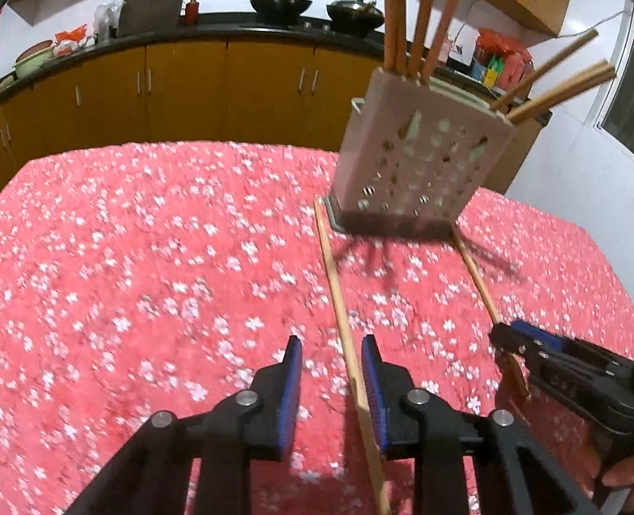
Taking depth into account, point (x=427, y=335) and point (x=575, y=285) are 327 mm apart.
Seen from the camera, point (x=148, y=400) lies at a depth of 124 mm.
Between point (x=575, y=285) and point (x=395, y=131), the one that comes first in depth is point (x=395, y=131).
